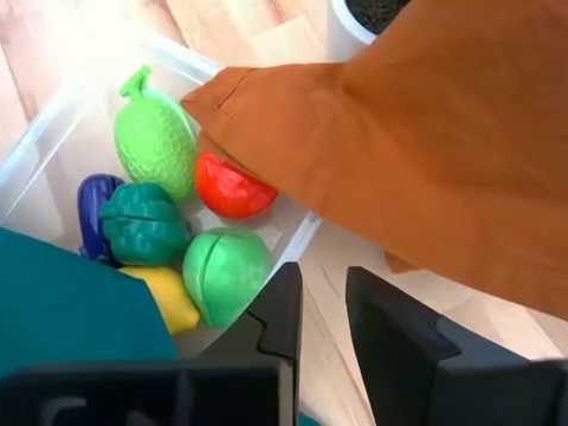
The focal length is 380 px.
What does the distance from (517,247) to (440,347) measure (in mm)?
91

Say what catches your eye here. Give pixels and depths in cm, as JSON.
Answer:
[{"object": "orange cloth", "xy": [475, 130], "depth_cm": 14.1}, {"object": "colourless tupperware", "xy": [56, 141], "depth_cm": 23.3}]

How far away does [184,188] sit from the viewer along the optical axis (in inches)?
9.60

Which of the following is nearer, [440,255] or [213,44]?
[440,255]

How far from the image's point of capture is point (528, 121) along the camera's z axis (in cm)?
12.1

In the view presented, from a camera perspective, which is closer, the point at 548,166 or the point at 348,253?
the point at 548,166

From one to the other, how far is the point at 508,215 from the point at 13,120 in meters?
0.349

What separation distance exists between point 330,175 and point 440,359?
133mm

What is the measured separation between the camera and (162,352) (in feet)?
0.608

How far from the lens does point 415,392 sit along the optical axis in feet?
0.211

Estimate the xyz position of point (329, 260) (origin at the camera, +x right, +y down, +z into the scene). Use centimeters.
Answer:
(3.1, 3.3, 25.9)

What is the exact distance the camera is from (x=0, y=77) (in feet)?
1.035

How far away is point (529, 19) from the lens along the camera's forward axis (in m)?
0.107

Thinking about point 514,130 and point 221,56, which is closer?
point 514,130

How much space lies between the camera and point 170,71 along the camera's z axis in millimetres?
236

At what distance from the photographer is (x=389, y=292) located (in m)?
0.087

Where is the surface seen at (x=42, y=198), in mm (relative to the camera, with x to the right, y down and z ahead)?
(-181, -11, 285)

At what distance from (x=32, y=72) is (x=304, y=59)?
224 mm
